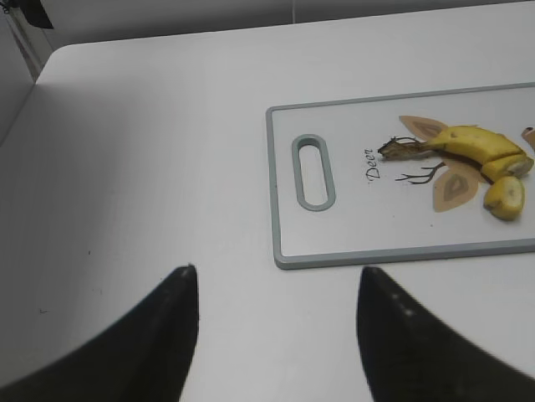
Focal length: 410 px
So how far is the pale grey handle located at (305,140) from the board located at (374,217)?
1) 368 mm
2) 130 mm
3) 77 mm
4) 219 mm
Answer: 2)
How far into the scene is the pale grey handle located at (305,140), counting from the camera?
1) 307 mm
2) 482 mm
Answer: 2)
Camera distance of the board located at (374,217)?
1) 404 mm
2) 1552 mm
3) 792 mm
Answer: 1)
